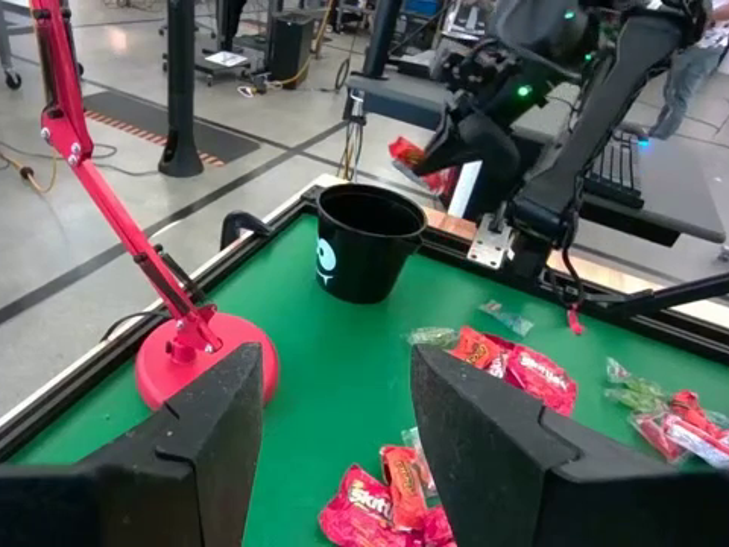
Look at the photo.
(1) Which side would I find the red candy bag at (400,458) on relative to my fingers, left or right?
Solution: right
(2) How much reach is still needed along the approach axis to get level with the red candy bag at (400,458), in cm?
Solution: 27.2 centimetres
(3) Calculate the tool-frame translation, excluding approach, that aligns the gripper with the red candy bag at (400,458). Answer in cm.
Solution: right 8.6 centimetres, down 25.4 centimetres
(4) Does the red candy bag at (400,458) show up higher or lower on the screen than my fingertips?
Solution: lower
